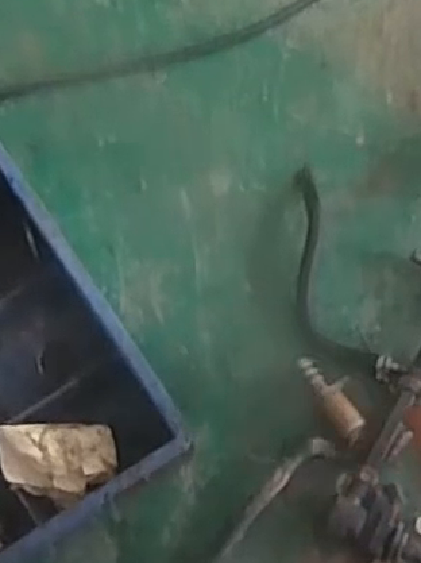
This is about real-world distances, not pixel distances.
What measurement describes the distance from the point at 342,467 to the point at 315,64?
417 millimetres

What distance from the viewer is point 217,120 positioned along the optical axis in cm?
90.6

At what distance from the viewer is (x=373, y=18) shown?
3.094ft

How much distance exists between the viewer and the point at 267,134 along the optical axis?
0.905 meters

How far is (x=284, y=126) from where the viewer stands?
0.907m

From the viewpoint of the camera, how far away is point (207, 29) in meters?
0.933

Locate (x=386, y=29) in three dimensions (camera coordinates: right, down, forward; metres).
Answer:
(0.183, -0.257, 0.945)

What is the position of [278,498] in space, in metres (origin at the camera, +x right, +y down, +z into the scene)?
(0.065, 0.207, 0.785)

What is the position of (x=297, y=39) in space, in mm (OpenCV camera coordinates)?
(89, -244, 932)

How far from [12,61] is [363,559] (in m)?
0.631

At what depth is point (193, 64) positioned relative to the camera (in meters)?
0.926

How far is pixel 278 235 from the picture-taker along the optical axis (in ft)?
2.811

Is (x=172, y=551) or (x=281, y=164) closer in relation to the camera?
(x=172, y=551)

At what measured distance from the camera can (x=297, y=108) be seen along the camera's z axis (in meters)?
0.913

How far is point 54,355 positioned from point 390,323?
1.101 feet

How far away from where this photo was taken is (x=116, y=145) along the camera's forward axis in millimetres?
911

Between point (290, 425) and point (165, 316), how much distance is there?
6.64 inches

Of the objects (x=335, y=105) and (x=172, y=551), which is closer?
(x=172, y=551)

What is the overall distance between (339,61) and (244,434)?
40.1 centimetres

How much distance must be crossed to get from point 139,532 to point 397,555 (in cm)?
24.3
